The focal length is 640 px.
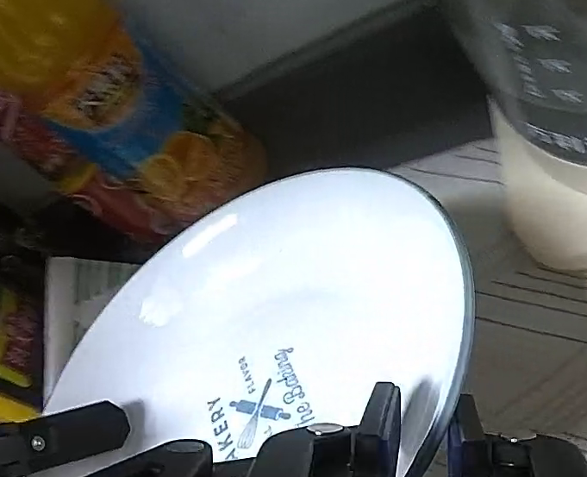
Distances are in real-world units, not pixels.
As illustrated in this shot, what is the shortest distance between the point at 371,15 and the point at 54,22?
0.206 m

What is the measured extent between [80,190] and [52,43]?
14.3cm

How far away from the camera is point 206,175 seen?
41.9 cm

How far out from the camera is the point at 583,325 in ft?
0.893

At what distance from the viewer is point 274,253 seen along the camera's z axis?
218 millimetres

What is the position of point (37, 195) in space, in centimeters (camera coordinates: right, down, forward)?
(-22.1, -3.6, 51.7)

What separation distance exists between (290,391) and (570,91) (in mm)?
143

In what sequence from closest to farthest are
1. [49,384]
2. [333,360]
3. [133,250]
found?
[333,360] < [49,384] < [133,250]

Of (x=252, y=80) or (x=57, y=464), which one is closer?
(x=57, y=464)

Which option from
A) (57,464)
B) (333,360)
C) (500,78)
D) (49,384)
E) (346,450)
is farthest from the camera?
(49,384)

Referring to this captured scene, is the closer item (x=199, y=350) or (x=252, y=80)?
(x=199, y=350)

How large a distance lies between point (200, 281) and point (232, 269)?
14mm

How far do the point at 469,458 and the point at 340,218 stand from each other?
0.113 metres

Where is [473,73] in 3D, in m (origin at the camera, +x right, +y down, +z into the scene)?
(0.109, -0.103, 0.377)

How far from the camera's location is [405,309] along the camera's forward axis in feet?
0.569

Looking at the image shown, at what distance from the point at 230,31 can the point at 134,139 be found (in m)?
0.108

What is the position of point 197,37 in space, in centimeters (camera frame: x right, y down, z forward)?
(-7.1, -14.0, 43.4)

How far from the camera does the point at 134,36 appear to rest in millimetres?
370

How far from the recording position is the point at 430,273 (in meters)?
0.168

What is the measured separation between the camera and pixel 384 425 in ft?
0.371

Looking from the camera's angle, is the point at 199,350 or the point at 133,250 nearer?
the point at 199,350

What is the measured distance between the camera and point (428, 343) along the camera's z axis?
6.28 inches

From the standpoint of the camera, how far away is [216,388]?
8.23 inches
